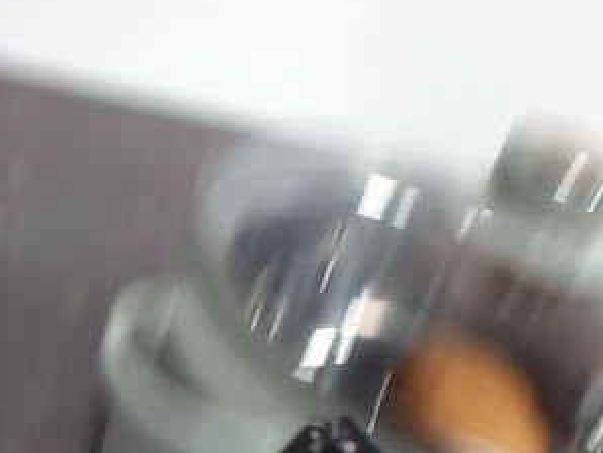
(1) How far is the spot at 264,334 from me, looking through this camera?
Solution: That's 27.4 cm.
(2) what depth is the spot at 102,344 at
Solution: That's 47.6 cm.
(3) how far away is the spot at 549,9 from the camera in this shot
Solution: Looks like 88.1 cm.
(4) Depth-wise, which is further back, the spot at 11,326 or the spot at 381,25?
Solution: The spot at 381,25, I'd say.
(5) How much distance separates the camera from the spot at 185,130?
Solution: Somewhere near 78.5 cm.
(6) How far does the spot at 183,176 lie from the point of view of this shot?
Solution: About 69.9 cm.
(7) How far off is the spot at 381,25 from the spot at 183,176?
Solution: Looks like 26.0 cm.
